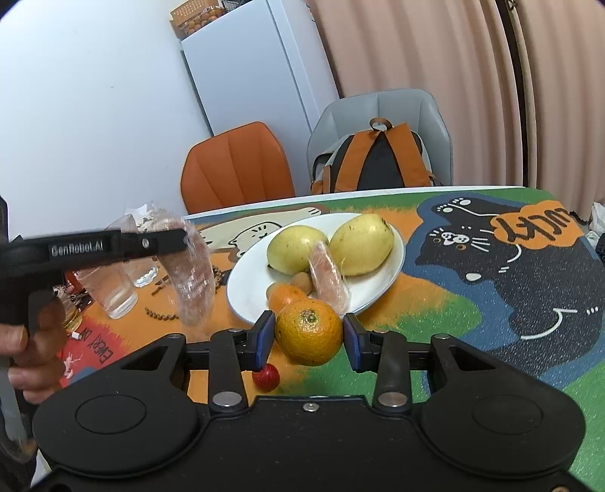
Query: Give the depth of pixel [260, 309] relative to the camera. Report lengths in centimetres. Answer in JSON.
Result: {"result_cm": 30.3}
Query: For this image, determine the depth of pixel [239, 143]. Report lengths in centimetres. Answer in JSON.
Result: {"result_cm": 112.2}
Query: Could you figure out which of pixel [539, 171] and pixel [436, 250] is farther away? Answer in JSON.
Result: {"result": "pixel [539, 171]"}
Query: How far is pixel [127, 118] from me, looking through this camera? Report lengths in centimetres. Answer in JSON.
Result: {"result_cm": 83.6}
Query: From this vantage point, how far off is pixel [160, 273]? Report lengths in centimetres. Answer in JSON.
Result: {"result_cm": 49.1}
